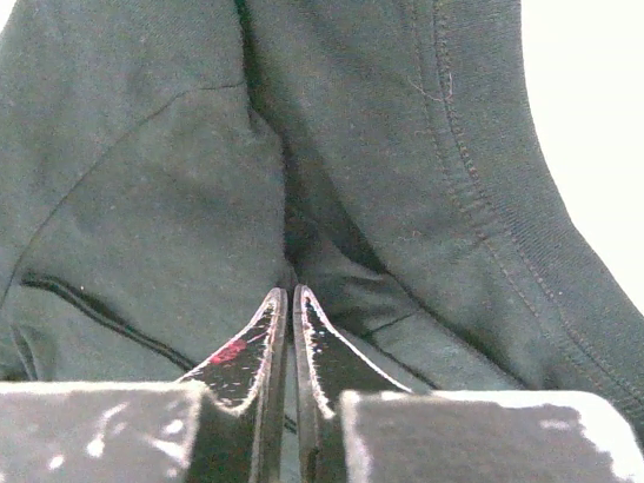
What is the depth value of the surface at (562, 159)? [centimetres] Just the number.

13.3

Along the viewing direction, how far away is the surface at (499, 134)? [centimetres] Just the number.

13.3

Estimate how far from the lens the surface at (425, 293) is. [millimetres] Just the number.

160

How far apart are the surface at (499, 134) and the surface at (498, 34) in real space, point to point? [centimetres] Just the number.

2.7

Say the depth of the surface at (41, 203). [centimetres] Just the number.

17.7

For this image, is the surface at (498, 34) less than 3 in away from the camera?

no

